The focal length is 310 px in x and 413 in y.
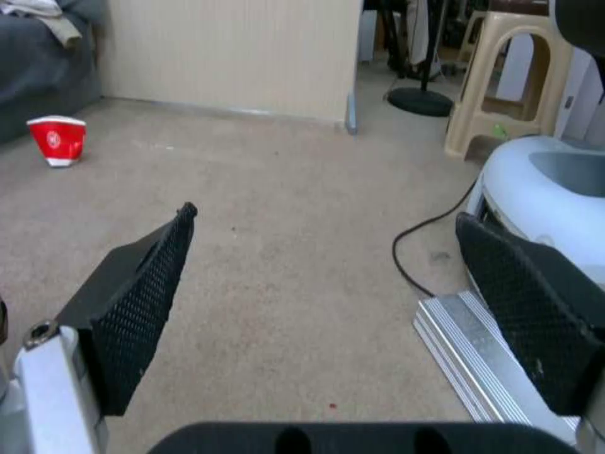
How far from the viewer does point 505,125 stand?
1125 mm

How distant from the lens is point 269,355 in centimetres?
50.7

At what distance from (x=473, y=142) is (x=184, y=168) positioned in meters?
1.226

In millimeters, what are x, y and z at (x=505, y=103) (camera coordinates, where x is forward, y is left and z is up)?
(1362, -902, 411)

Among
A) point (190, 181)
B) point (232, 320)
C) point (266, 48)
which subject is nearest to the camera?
point (232, 320)

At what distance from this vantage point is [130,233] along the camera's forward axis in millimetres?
740

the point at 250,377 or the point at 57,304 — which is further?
the point at 57,304

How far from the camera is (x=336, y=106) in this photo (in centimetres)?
145.4

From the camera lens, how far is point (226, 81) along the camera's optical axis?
1.429 metres

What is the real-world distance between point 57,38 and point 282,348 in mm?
1262

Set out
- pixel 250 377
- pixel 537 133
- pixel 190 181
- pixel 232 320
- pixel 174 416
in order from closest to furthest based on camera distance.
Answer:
pixel 174 416 < pixel 250 377 < pixel 232 320 < pixel 190 181 < pixel 537 133

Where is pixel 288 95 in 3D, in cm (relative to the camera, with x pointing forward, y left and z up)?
(144.3, 6.7, 46.0)

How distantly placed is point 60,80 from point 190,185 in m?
0.704

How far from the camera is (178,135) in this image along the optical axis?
3.924ft

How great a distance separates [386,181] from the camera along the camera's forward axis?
3.382ft

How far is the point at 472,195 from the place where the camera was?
671mm

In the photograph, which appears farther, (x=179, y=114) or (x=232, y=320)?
(x=179, y=114)

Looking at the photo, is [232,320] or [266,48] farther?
[266,48]

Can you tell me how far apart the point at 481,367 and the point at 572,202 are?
0.230 m

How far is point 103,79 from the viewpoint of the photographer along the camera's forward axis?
4.751 ft

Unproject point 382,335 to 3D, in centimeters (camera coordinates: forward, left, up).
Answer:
(55.0, -14.2, -14.5)

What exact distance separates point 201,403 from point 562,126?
151.2cm

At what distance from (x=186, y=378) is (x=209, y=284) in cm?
18.1
